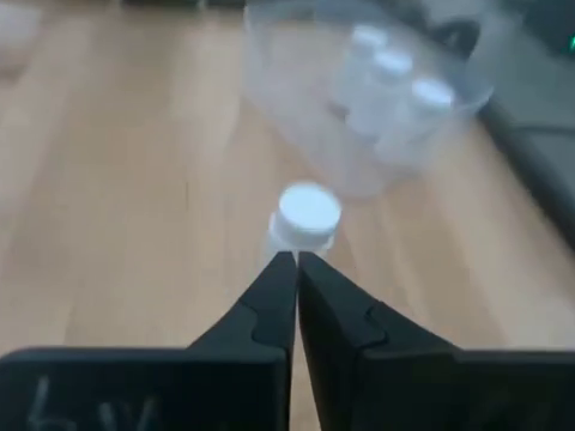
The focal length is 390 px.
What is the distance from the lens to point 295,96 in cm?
33.7

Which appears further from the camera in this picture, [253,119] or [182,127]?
[253,119]

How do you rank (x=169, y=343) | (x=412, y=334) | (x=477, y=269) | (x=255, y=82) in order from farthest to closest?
(x=255, y=82) → (x=477, y=269) → (x=169, y=343) → (x=412, y=334)

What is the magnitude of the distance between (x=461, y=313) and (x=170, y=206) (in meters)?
0.22

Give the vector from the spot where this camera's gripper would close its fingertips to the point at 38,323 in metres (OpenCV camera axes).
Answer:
(-0.146, 0.045, 0.103)

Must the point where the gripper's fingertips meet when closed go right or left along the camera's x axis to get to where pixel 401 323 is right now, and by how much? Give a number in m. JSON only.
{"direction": "right", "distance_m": 0.018}

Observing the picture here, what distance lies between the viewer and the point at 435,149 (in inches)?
14.06

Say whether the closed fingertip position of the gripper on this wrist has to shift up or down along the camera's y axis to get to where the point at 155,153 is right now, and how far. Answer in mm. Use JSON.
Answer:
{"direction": "up", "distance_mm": 70}

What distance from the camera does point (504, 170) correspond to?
0.40 meters

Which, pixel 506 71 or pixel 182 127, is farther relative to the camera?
pixel 506 71

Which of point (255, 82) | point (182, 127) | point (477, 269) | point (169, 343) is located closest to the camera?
point (169, 343)

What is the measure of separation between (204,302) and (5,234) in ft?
0.46

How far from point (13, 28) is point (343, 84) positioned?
1.173 ft

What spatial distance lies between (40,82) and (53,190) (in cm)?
14.5

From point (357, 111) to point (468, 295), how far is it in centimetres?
18.9

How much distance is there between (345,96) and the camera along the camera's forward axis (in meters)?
0.40

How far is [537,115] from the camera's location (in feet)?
7.19

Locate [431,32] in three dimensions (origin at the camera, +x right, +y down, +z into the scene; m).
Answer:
(0.194, -0.247, 0.539)

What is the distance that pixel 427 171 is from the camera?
1.217ft

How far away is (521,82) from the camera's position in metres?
2.42

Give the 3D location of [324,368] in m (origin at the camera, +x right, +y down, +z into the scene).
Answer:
(0.007, 0.032, 0.081)

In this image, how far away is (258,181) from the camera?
320 mm

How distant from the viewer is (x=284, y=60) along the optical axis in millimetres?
452

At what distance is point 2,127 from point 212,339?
0.34m

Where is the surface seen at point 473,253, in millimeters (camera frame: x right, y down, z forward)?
(145, 29, 316)

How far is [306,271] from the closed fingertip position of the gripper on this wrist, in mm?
16

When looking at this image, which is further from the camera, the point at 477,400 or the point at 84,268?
the point at 84,268
